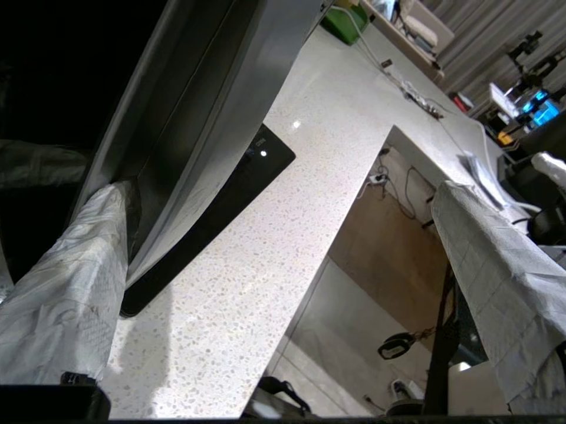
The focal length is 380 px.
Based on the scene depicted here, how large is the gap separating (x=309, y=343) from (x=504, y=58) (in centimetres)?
286.4

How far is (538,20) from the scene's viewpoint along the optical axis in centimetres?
289.7

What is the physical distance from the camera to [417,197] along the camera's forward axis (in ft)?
7.885

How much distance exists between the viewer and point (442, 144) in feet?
2.826

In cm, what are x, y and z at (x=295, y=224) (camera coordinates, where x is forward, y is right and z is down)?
(38.6, 1.2, 1.3)

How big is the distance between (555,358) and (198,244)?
0.250 m

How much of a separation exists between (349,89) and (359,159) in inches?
7.89

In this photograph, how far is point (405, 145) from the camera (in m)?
0.778

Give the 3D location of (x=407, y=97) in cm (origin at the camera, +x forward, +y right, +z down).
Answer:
(90.0, 28.3, -26.2)

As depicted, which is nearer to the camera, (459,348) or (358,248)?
(459,348)

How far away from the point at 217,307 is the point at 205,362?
4.2cm

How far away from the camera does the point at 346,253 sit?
5.725ft

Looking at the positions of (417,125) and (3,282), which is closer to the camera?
(3,282)

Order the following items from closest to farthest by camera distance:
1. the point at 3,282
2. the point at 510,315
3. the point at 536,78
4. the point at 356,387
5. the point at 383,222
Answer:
the point at 510,315 < the point at 3,282 < the point at 356,387 < the point at 383,222 < the point at 536,78

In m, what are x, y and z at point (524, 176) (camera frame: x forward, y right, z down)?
(0.930, 0.561, -0.083)

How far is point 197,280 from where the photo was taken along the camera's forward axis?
0.910ft

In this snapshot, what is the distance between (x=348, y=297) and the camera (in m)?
1.632

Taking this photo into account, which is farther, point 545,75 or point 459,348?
point 545,75

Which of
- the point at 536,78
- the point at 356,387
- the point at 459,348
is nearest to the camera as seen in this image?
the point at 459,348

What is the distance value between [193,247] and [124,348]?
0.093 meters

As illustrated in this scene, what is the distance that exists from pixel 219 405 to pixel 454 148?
2.708ft

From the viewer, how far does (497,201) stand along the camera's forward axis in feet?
2.645

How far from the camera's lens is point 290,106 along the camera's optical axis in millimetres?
525
